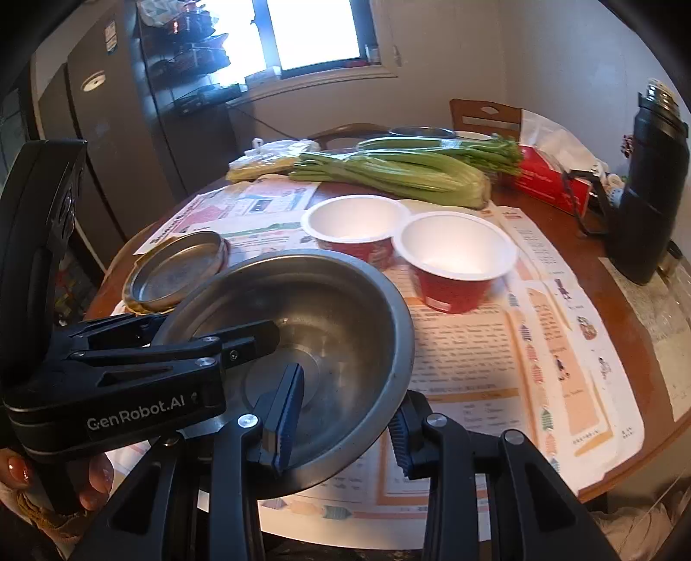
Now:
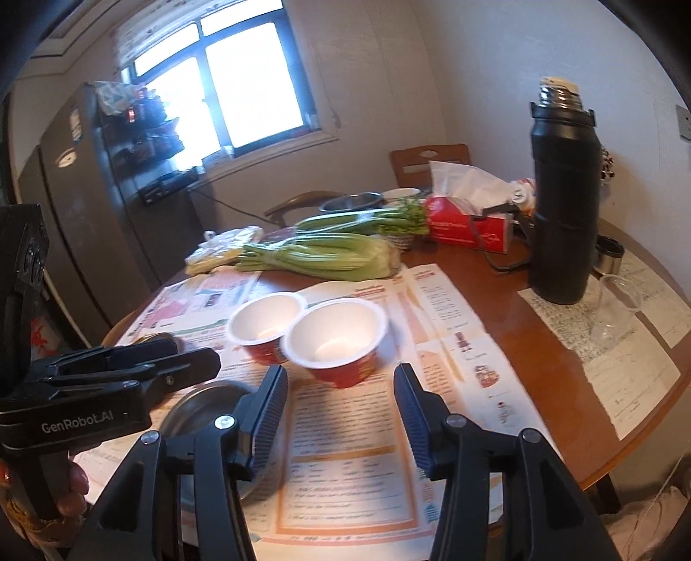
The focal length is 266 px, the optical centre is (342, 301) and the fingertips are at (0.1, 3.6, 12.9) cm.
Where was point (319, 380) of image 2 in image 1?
[430, 298]
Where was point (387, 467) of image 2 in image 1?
[512, 414]
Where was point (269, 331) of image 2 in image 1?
[361, 233]
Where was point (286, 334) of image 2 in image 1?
[395, 235]
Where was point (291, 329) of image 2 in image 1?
[400, 231]
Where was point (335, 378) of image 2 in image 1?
[454, 298]
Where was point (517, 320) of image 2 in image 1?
[602, 284]
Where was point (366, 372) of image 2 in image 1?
[483, 298]
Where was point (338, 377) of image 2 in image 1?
[459, 297]
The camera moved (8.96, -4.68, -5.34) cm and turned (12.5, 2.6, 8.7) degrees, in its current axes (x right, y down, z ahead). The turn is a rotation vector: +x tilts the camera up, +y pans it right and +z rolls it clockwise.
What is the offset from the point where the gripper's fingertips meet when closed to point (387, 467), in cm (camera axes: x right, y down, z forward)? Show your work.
In image 1: (512, 414)
Lens distortion: too large to triangulate
Depth by eye ≈ 18.8 cm
Right of the camera ≈ 3.7 cm
Down from the camera ≈ 13.8 cm
Offset = (right, down, depth) − fingertips = (3.7, 13.8, 18.8) − (0.1, 3.6, 12.9) = (3.6, 10.2, 5.9) cm
Between the fingers? no
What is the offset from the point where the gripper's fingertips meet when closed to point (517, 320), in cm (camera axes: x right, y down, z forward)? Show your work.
In image 1: (602, 284)
Lens distortion: too large to triangulate
Depth by eye ≈ 28.2 cm
Right of the camera ≈ 22.1 cm
Down from the camera ≈ 2.4 cm
Offset = (right, down, depth) − fingertips = (22.1, 2.4, 28.2) − (0.1, 3.6, 12.9) = (22.0, -1.2, 15.3) cm
Between the fingers? no
